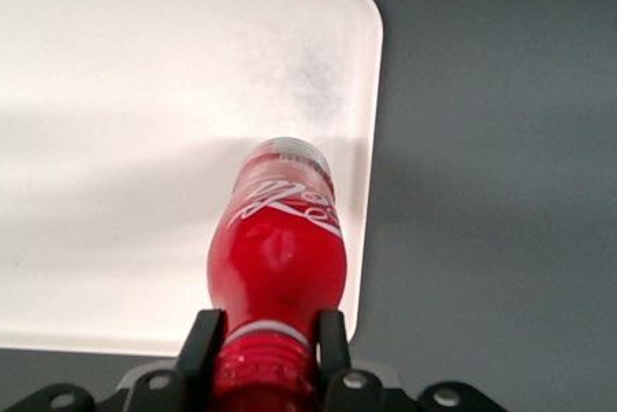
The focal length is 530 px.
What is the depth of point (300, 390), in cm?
11.7
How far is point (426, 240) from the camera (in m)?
0.373
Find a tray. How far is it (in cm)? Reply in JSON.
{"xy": [60, 117], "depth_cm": 34.6}
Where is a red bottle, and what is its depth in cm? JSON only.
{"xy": [277, 255], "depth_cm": 16.5}
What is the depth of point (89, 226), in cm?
36.4
